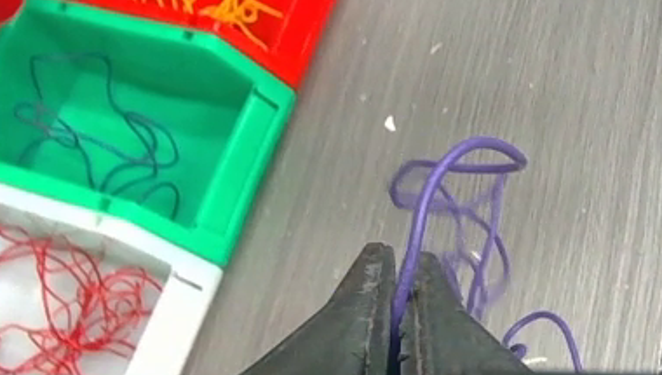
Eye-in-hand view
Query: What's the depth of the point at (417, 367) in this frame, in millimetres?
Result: Roughly 87 mm from the viewpoint.
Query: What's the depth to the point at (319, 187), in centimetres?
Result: 49.0 cm, roughly.
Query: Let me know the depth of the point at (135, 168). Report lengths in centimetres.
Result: The depth is 51.6 cm.
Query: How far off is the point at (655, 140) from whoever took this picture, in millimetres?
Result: 459 mm from the camera.
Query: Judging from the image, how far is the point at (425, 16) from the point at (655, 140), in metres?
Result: ~0.179 m
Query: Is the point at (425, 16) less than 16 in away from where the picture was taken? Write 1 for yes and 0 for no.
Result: 0
